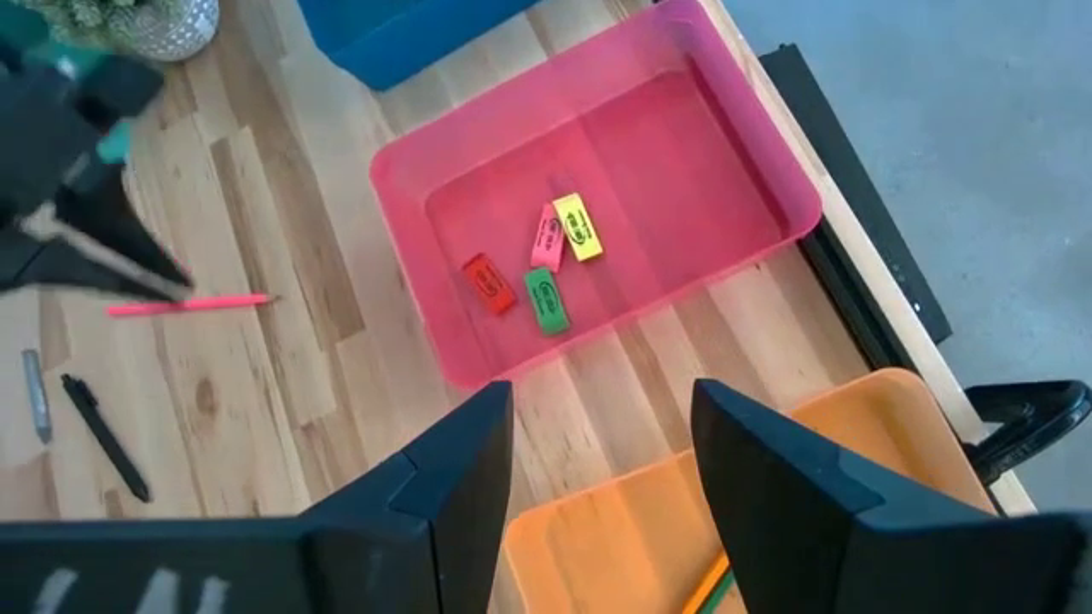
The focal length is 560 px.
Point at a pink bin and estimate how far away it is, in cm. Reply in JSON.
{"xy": [632, 125], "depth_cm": 42.8}
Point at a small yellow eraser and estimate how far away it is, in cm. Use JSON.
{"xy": [574, 215], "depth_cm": 40.8}
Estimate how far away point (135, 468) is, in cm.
45.3
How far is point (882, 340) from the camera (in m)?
0.356
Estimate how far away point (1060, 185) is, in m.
1.139
